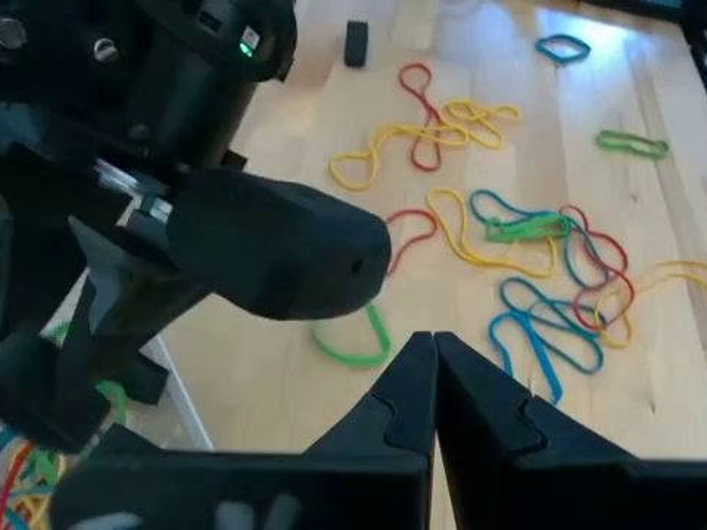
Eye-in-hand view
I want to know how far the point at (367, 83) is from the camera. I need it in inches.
Roughly 18.4 in from the viewpoint.
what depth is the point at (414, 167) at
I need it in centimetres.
I'd estimate 41.1 cm.
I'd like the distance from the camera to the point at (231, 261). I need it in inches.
Roughly 4.5 in.
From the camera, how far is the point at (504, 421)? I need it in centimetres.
Maybe 6.4 cm.
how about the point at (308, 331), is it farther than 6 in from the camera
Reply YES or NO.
YES
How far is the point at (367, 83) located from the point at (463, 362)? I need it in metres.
Estimated: 0.429 m.
